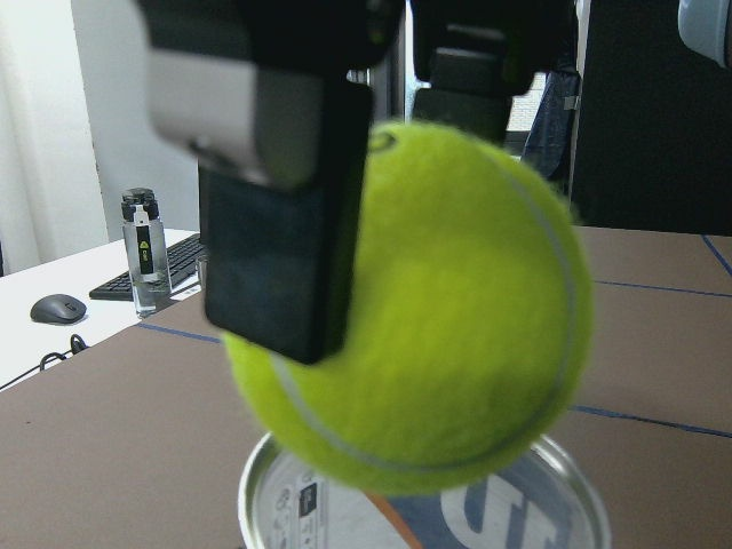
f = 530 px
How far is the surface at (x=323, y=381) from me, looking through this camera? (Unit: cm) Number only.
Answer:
9.9
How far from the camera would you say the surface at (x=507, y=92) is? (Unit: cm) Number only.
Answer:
15.3
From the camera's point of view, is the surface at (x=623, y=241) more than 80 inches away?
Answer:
nope
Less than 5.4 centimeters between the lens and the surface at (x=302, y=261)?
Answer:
nope
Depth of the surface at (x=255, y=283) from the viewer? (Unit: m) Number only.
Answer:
0.090
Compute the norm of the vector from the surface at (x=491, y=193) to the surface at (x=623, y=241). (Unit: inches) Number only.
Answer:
44.0
